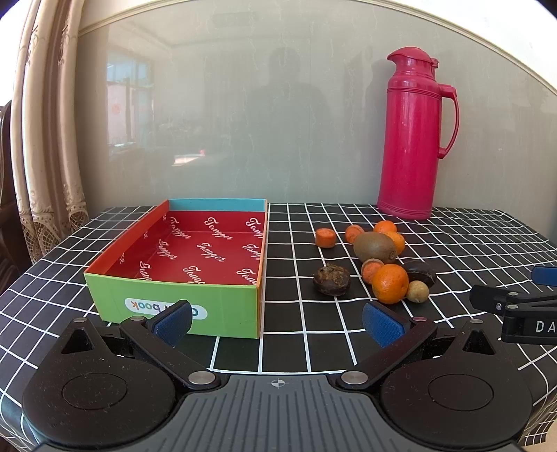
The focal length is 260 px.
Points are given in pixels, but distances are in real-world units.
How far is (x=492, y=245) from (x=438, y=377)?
1.669ft

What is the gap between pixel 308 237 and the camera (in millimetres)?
417

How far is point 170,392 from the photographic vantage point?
0.052m

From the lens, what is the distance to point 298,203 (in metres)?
0.576

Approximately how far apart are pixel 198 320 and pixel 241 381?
0.159 m

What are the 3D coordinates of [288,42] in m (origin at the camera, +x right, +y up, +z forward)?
(0.022, 0.448, 0.464)

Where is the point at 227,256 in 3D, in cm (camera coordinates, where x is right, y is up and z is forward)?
(-7.0, -2.2, 35.0)

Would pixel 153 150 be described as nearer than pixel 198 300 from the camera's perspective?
No

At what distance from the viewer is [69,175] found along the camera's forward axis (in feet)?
1.599

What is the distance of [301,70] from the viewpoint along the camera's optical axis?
0.494m

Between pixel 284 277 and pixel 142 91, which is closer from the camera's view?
pixel 284 277

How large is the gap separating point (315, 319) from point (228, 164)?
44.9 centimetres

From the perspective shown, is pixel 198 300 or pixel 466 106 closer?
pixel 198 300

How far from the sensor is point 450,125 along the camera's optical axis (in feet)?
1.748

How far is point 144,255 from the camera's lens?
321mm

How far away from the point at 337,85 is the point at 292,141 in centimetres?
17.2

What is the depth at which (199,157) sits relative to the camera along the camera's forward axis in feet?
1.874
